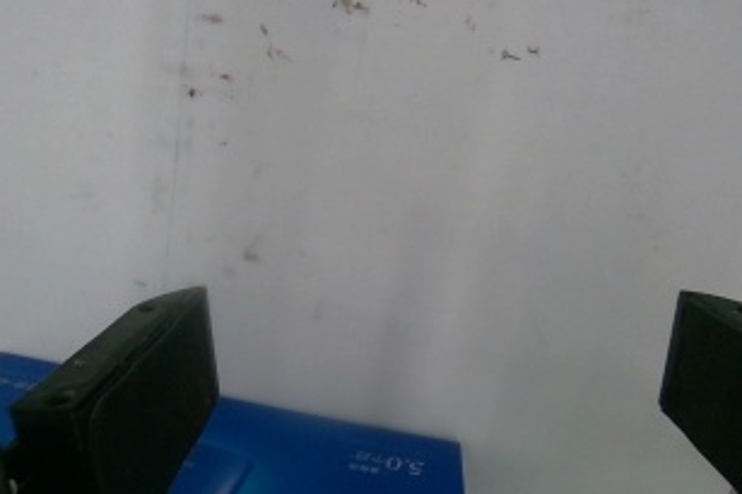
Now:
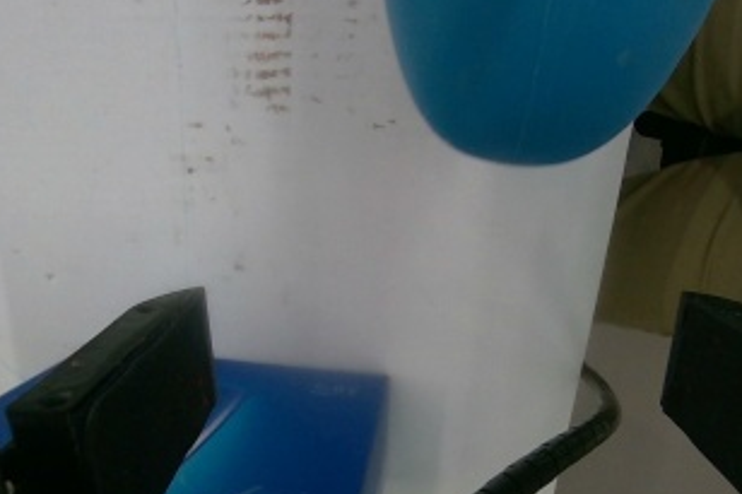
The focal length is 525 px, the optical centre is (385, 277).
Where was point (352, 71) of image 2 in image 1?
out of view
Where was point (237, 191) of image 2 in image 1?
[265, 135]
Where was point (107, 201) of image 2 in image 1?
[49, 127]
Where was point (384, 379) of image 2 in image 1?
[452, 447]
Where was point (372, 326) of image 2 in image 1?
[446, 367]
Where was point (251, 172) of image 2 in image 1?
[293, 106]
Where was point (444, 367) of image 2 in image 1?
[544, 437]
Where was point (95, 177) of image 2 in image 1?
[33, 85]
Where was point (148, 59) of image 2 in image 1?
out of view
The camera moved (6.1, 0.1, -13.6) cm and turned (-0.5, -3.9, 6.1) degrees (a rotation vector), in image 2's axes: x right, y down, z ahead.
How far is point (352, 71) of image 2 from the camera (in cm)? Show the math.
Match in image 1: out of view, so can't triangulate
Depth ≈ 34.0 cm
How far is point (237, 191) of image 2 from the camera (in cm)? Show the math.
Match in image 1: (265, 135)
Lens distortion: small
Without the rotation = (265, 135) rotated by (0.5, 3.9, -6.1) degrees = (287, 144)
Disparity in x = 287 - 237 = 50 px
Pixels from centre = 287 - 385 = -98 px
Depth = (focal length · move right - pixels from centre · move ahead) / disparity = (525 · 6.1 - (-98) · (-13.6)) / 50 = (3202.5 - 1332.8) / 50 = 1869.7 / 50 = 37.4 cm
